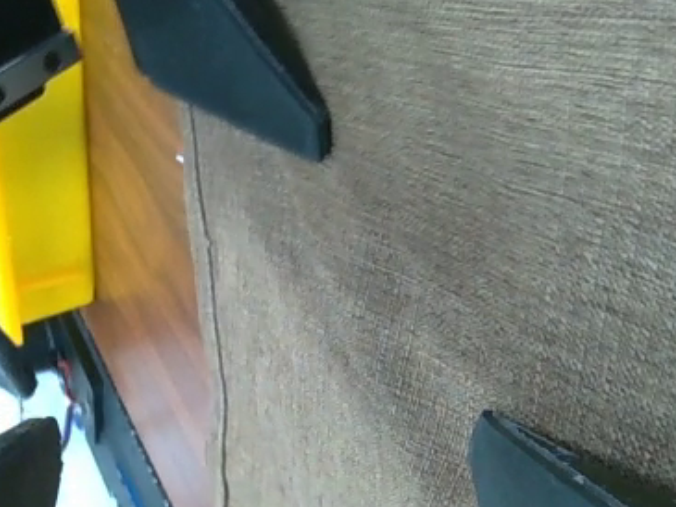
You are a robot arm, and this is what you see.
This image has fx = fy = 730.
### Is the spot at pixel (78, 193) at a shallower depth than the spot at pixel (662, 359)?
no

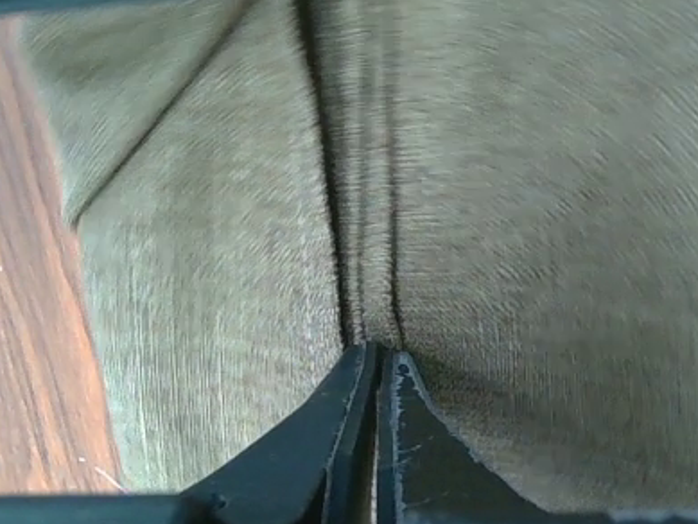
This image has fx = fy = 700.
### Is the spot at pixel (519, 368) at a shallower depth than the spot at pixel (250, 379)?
yes

